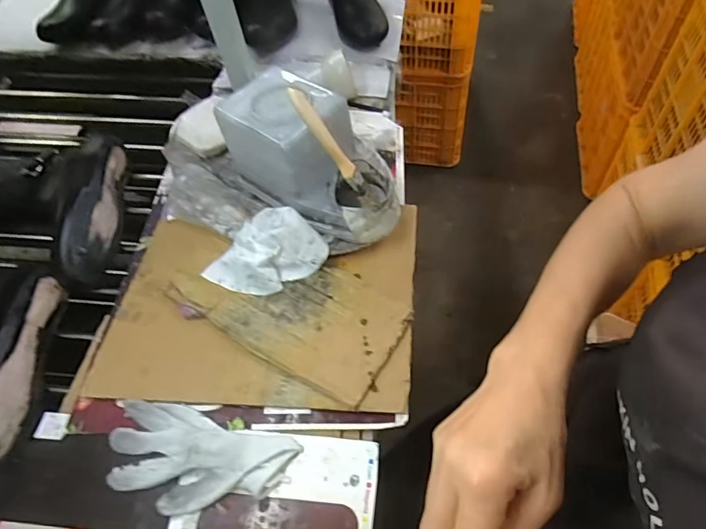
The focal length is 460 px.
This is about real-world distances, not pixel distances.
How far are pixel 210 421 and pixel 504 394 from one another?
0.953ft

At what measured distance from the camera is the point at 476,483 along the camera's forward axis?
0.793 feet

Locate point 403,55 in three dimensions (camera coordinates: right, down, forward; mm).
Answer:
(147, -598, 1310)

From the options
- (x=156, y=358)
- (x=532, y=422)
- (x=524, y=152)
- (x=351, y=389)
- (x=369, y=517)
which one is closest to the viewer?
(x=532, y=422)

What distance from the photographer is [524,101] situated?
1738 millimetres

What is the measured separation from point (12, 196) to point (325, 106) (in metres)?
0.462

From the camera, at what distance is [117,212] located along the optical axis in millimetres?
652

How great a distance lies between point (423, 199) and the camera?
61.33 inches

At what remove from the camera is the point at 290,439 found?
0.428 m

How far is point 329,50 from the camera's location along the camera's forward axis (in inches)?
32.04

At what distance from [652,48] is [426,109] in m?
0.638

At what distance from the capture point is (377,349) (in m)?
0.462

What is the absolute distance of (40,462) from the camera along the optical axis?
0.453 meters

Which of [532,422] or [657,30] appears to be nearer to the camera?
[532,422]

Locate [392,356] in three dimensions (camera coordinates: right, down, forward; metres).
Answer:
(0.041, 0.092, 0.459)

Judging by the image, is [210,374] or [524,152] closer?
[210,374]

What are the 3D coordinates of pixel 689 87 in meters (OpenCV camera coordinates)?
(0.723, -0.382, 0.929)

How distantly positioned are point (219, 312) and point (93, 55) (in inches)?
25.24

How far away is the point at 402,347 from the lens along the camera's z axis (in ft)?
1.524

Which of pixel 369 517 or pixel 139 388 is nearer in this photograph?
pixel 369 517

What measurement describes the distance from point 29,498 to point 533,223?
4.503ft

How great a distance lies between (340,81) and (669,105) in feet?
2.683

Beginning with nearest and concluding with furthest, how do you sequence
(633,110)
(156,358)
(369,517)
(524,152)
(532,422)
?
1. (532,422)
2. (369,517)
3. (156,358)
4. (633,110)
5. (524,152)
